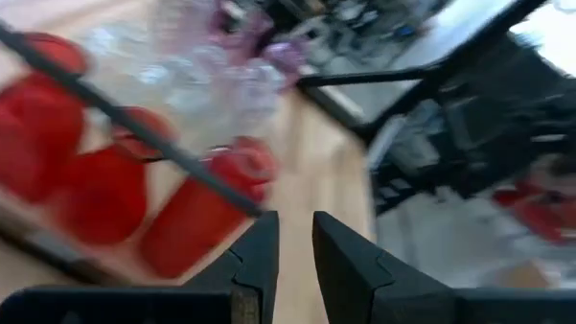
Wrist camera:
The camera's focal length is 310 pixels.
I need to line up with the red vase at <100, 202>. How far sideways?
Left: 128mm
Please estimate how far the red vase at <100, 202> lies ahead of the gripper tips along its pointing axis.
About 94mm
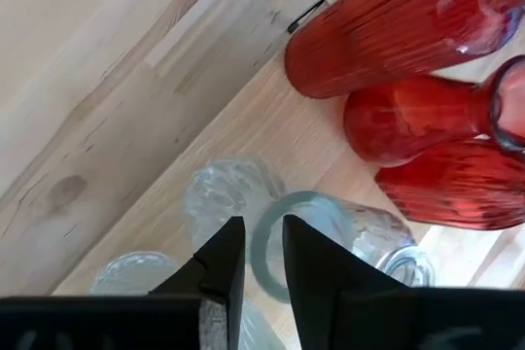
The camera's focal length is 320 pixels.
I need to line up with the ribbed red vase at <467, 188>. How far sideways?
Right: 132mm
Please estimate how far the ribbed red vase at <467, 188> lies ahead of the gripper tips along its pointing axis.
About 82mm
